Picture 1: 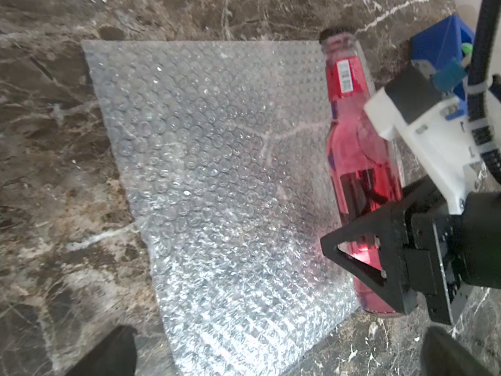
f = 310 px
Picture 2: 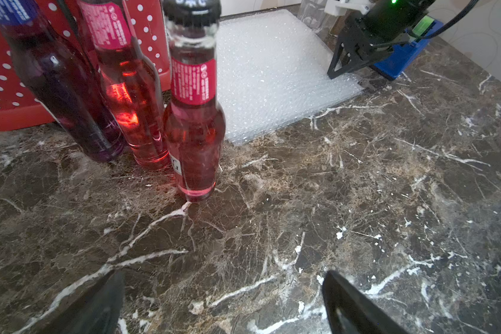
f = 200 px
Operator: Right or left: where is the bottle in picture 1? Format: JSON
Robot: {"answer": "right"}
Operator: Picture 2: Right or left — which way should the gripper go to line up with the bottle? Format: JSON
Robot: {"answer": "left"}
